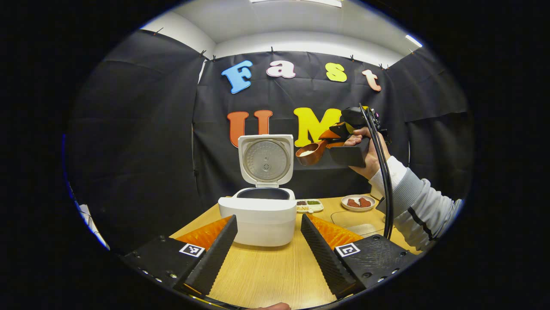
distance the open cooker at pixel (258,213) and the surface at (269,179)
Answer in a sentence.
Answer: It comes to 27.6 centimetres.
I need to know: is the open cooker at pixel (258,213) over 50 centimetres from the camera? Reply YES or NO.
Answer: NO
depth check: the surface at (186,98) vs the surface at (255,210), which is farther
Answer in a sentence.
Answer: The surface at (186,98) is further away.
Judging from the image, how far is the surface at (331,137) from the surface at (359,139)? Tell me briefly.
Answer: approx 12.9 centimetres
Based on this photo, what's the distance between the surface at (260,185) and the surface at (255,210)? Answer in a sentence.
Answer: It's about 27.9 centimetres.
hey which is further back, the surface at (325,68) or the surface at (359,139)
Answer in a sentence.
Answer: The surface at (325,68) is the more distant one.
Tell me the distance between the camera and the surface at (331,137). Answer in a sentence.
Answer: It's roughly 34.9 centimetres from the lens.
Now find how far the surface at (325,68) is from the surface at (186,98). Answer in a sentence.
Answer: That's roughly 114.1 centimetres.
